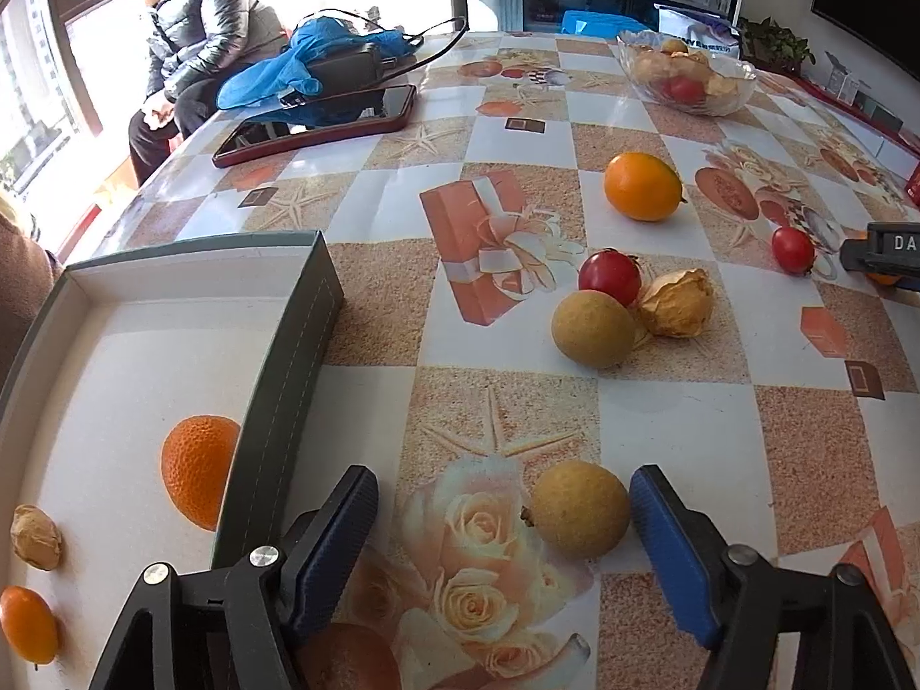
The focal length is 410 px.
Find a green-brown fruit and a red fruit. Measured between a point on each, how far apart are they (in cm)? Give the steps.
Green-brown fruit: pixel (580, 509), depth ≈ 9.6 cm
Red fruit: pixel (610, 273), depth ≈ 14.0 cm
Offset across the image ≈ 7.1 cm
Depth offset = 14.0 − 9.6 = 4.4 cm
Total distance = √(offset across the image² + depth offset²) = √(7.1² + 4.4²) = 8.4 cm
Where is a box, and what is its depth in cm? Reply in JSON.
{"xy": [213, 336], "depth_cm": 14.7}
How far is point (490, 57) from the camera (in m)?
0.320
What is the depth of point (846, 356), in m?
0.144
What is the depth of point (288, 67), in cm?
25.0
